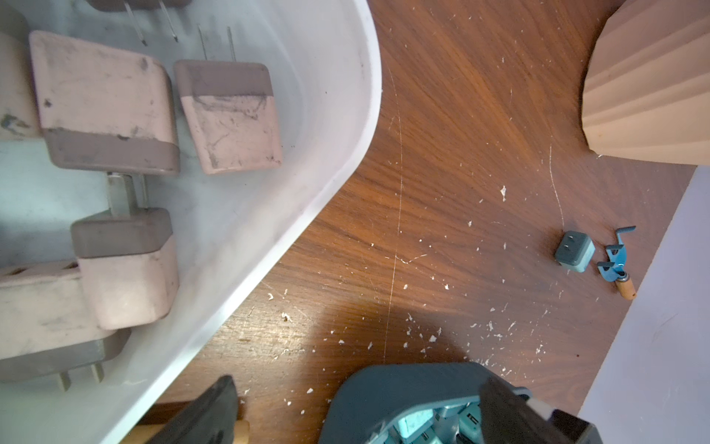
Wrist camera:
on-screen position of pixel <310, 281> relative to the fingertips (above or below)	above
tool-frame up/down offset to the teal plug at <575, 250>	down 8 cm
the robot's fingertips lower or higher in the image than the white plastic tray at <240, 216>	lower
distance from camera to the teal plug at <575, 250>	33 cm
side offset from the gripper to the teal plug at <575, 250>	right 29 cm
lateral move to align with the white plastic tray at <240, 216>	left 7 cm
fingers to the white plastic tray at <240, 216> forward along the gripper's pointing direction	8 cm
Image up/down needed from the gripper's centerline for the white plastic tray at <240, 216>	up
